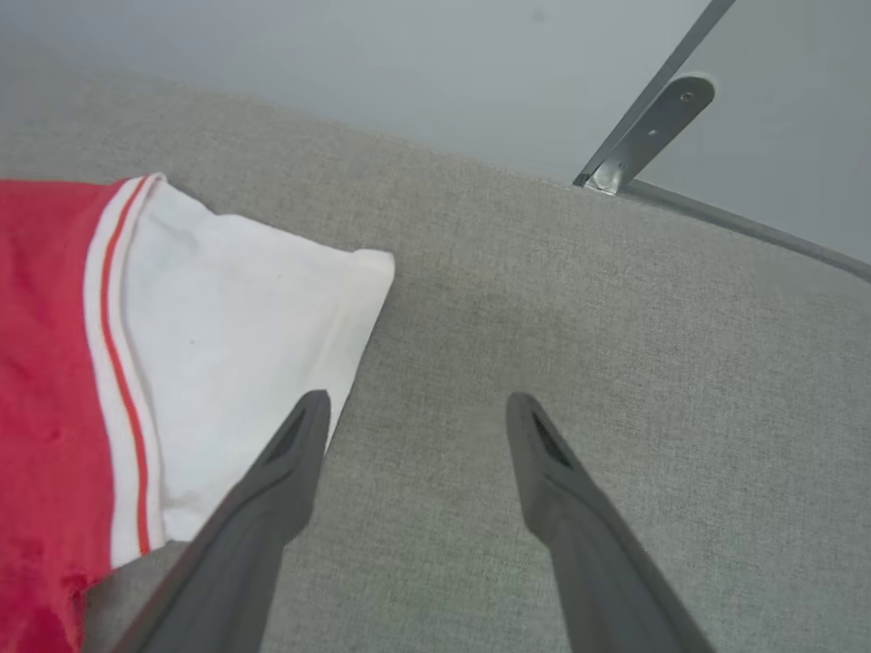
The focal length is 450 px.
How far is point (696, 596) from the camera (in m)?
0.199
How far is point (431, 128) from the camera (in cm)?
43.0
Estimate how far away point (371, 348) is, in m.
0.207
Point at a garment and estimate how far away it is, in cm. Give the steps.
Position in the image: (19, 415)
Edge pixels: (112, 185), (112, 568)
Size in the image = 568 - 185 = 383 px
Physical size ~ 16.4 cm
Depth = focal length * physical size / size in the image = 450 * 16.4 / 383 = 19.3 cm
